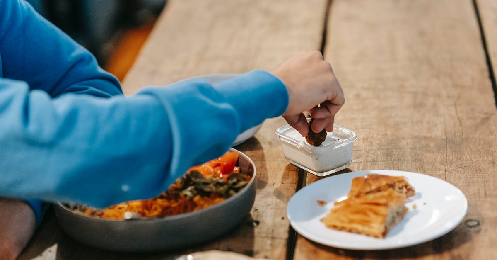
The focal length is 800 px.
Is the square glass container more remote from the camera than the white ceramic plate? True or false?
True
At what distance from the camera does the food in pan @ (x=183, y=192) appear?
92.7 centimeters
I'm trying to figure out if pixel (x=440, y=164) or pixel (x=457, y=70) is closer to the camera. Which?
Pixel (x=440, y=164)
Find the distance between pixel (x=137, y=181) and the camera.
84.5 centimeters
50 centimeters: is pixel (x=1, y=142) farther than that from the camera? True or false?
True
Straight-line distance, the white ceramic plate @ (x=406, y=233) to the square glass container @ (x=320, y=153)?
18.8 centimeters
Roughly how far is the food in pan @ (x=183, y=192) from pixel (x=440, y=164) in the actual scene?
35.3 centimeters
